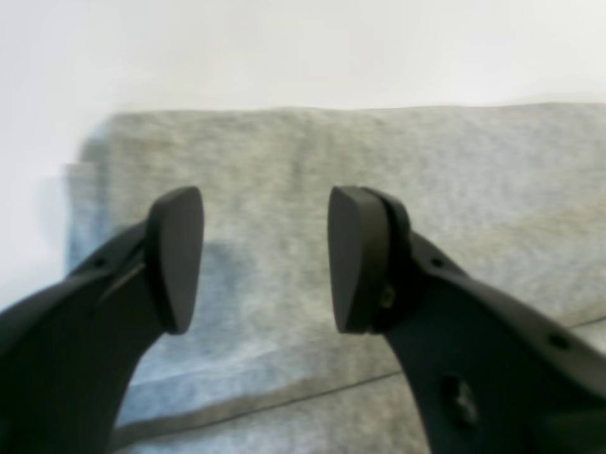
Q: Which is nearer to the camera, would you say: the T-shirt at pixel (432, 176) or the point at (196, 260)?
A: the point at (196, 260)
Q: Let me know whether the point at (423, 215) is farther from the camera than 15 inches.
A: no
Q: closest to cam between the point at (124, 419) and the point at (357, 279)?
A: the point at (357, 279)
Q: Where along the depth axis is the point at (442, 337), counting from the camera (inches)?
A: 2.9 inches
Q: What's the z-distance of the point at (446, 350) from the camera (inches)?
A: 2.9 inches
